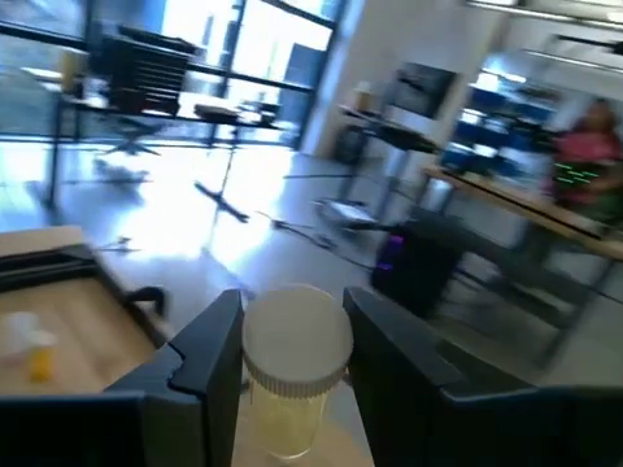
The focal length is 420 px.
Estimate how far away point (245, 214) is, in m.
3.468
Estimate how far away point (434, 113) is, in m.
3.188
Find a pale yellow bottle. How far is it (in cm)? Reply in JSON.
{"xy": [290, 370], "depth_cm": 9.0}
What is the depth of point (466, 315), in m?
2.859
